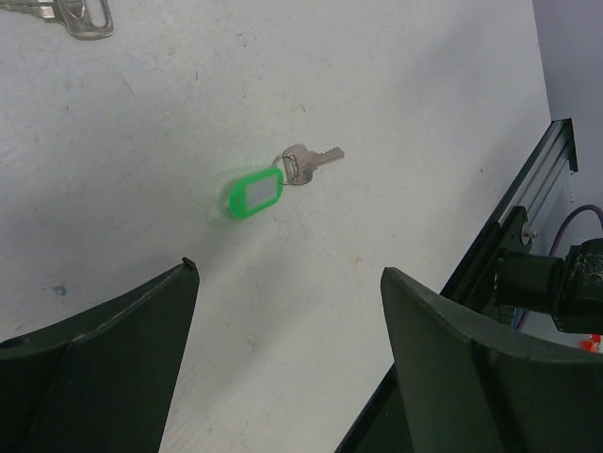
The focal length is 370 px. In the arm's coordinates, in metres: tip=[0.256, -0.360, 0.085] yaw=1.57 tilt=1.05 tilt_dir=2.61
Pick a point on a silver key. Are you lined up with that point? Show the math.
Silver key: pixel (300, 160)
Where the gripper would land if it went straight down: (208, 257)
Gap right in the image ≈ 0.062 m
Gap up in the image ≈ 0.058 m
Image right, in the arm's axes = (cos(yaw), sin(yaw)) = (cos(1.57), sin(1.57)) = (0.001, 1.000)
Image up, in the arm's axes = (-sin(yaw), cos(yaw)) = (-1.000, 0.001)
Move = gap right × image right + gap up × image up = 0.062 × (0.001, 1.000) + 0.058 × (-1.000, 0.001) = (-0.058, 0.062) m
New position = tip + move = (0.256, -0.360) + (-0.058, 0.062) = (0.198, -0.298) m
Distance to move = √((-0.058)² + 0.062²) = 0.085 m
Lined up (within 0.02 m)? 0.085 ≥ 0.02, so no
